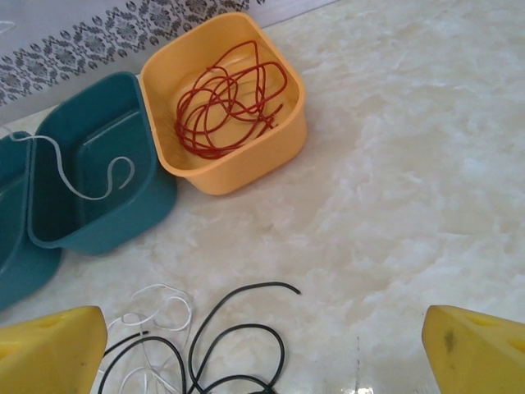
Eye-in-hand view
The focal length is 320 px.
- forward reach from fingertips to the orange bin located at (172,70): 419 mm
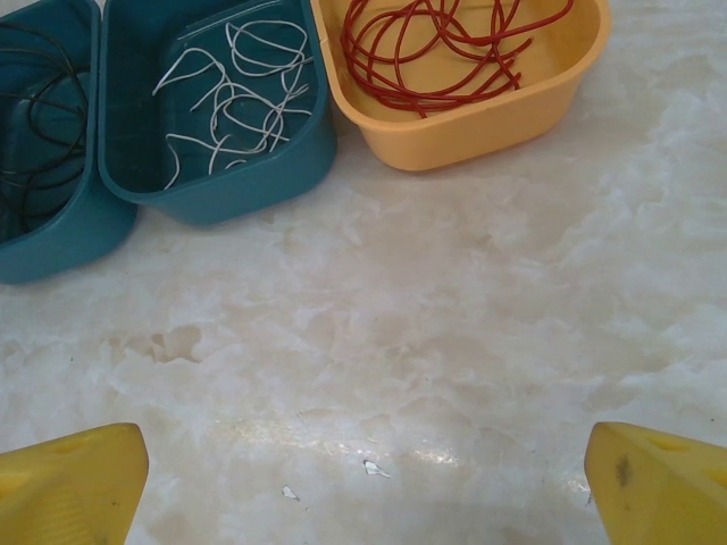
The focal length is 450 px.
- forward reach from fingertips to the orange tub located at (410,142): 206 mm
